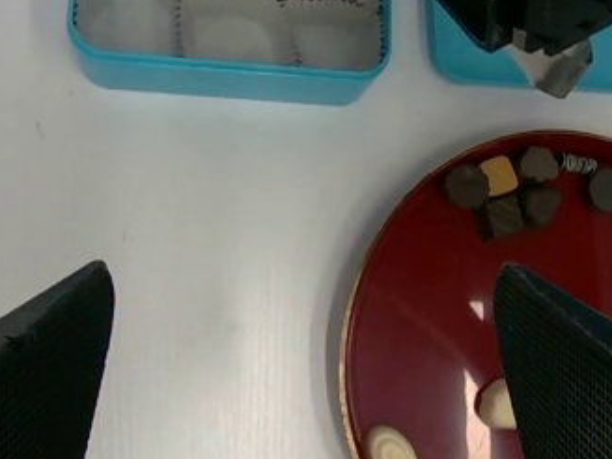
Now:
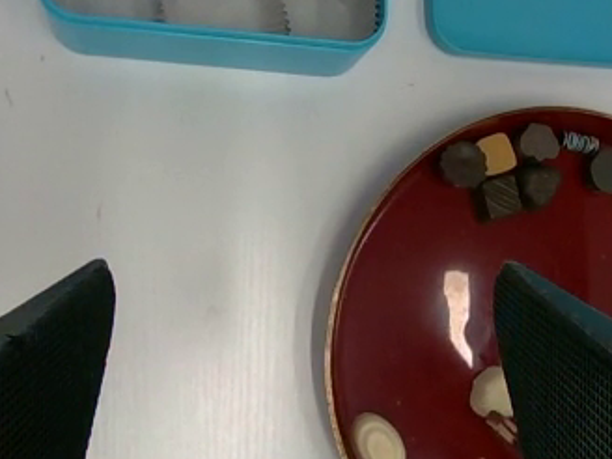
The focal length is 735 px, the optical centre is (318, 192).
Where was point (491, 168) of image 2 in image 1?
[494, 189]
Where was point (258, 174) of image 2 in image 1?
[273, 198]
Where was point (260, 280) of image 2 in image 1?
[276, 299]
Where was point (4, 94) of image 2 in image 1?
[35, 126]
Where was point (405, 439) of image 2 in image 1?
[418, 451]
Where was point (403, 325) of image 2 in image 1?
[414, 340]
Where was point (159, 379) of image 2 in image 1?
[181, 394]
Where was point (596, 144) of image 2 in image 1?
[593, 165]
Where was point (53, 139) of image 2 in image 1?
[80, 167]
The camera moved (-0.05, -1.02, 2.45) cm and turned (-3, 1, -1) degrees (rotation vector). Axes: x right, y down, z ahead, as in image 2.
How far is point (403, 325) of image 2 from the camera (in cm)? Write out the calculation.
In image 1: (414, 340)
Lens distortion: small
With the camera's turn undone = (414, 340) rotated by (3, -1, 1) degrees = (398, 302)
Shift in y = 302 - 325 = -23 px
Pixels from centre = 302 - 192 = 110 px
Depth = (focal length * move down - pixels from centre * move ahead) / shift = (735 * (-1.02) - 110 * 2.45) / (-23) = (-749.7 - 269.5) / (-23) = -1019.2 / (-23) = 44.3 cm
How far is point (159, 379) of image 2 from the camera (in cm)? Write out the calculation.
In image 1: (181, 394)
Lens distortion: small
With the camera's turn undone = (181, 394) rotated by (3, -1, 1) degrees = (166, 351)
Shift in y = 351 - 379 = -28 px
Pixels from centre = 351 - 192 = 159 px
Depth = (focal length * move down - pixels from centre * move ahead) / shift = (735 * (-1.02) - 159 * 2.45) / (-28) = (-749.7 - 389.55) / (-28) = -1139.25 / (-28) = 40.7 cm
